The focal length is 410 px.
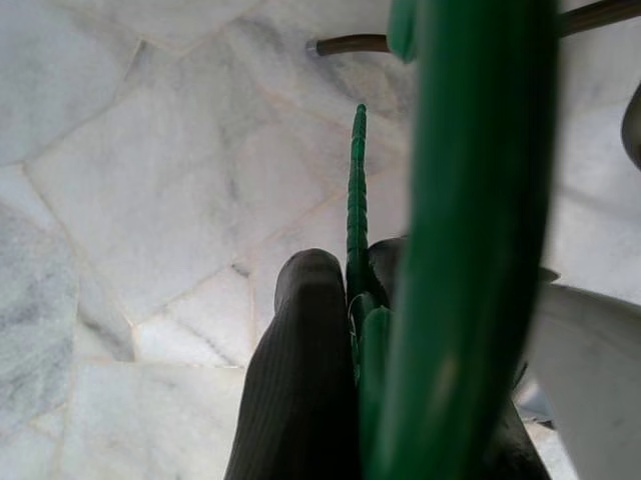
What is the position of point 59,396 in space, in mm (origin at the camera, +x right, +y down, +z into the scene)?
(-449, 262, 683)

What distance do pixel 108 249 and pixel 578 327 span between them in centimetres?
66.0

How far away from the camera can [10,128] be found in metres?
0.652

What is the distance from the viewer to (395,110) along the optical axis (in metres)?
0.621

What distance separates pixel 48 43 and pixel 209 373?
0.588 metres

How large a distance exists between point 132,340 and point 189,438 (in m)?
0.191

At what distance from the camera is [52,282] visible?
0.669m

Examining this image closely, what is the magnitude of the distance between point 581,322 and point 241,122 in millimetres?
540

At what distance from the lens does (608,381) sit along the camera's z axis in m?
0.212

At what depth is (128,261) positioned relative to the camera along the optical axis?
66.2 centimetres

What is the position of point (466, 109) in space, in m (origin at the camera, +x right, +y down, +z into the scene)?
(0.044, -0.042, 0.128)

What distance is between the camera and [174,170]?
647mm

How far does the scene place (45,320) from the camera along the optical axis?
2.211ft

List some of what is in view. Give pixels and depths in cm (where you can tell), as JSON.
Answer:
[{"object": "pale marble floor", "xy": [150, 170], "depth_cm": 64.9}, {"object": "green hanger", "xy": [472, 220]}]

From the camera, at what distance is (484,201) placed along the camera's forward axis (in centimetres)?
12.3
